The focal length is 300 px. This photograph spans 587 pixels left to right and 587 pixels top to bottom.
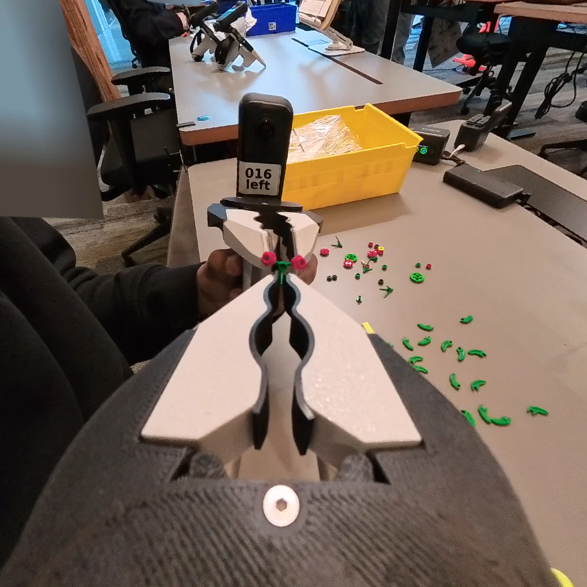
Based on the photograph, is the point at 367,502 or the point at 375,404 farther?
the point at 375,404

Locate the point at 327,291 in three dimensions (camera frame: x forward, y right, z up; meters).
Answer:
(0.428, 0.047, 0.002)

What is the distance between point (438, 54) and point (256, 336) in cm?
381.9

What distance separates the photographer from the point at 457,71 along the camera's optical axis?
10.847 ft

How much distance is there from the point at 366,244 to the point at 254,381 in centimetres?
45.1

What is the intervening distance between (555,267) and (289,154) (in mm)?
473

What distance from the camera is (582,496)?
25.8cm

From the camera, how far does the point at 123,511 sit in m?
0.047

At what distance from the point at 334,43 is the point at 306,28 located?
0.889 metres

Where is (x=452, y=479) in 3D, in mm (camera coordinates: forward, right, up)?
(58, 31, -36)

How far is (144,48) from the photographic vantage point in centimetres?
167.8

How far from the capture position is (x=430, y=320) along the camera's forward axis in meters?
0.388

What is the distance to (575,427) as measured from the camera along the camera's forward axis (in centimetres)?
29.6

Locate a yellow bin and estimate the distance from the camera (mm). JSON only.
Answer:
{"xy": [346, 163], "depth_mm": 509}

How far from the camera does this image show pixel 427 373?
1.108ft

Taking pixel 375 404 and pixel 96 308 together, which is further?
pixel 96 308

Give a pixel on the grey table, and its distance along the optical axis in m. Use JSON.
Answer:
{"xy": [502, 292], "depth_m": 0.418}

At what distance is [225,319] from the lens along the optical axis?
0.324 feet

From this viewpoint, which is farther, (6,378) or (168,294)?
(168,294)

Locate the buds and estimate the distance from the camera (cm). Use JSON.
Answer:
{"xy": [299, 262], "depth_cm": 15.5}
